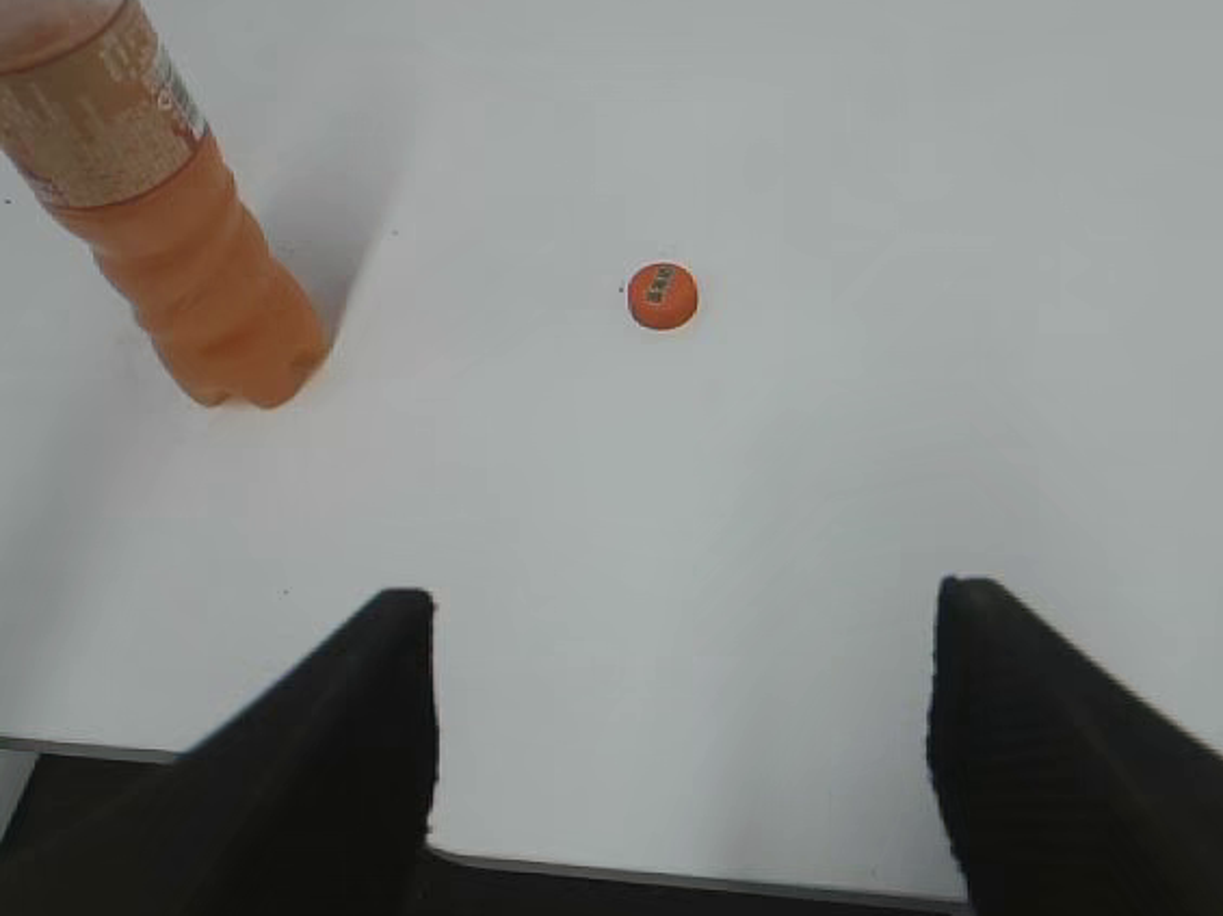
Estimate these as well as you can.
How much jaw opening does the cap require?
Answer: 0.030 m
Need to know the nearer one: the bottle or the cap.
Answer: The bottle
